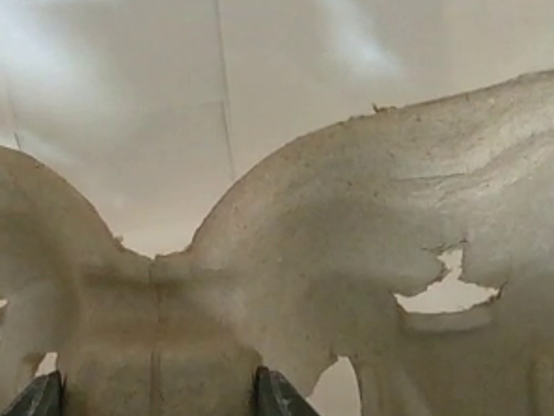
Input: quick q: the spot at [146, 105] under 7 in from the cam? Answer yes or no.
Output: no
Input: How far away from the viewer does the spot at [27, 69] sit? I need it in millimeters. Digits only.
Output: 231
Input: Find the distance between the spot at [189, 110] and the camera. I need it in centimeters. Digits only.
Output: 24.3
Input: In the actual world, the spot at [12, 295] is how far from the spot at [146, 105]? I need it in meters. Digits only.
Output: 0.107
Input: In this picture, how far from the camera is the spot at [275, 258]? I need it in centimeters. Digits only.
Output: 13.9
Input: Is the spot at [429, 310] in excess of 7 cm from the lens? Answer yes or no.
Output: yes
